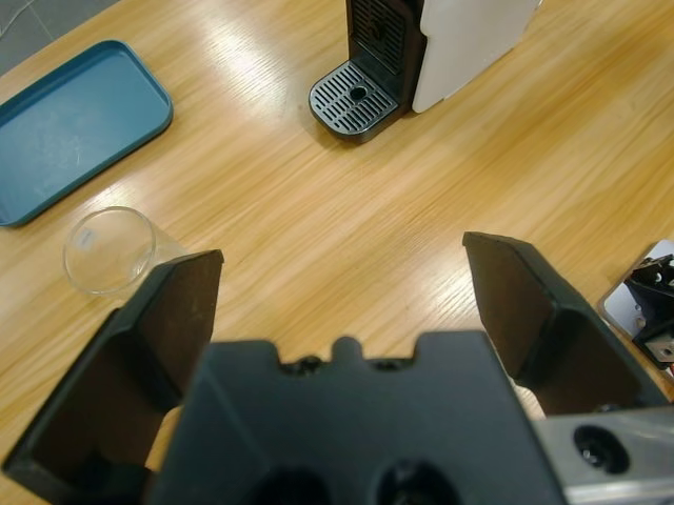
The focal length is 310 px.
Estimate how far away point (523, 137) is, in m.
0.351
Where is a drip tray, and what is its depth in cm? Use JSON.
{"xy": [348, 100], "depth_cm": 33.8}
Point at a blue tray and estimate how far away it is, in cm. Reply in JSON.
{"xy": [95, 109], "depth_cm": 36.5}
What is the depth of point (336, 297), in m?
0.309
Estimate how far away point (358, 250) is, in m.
0.321
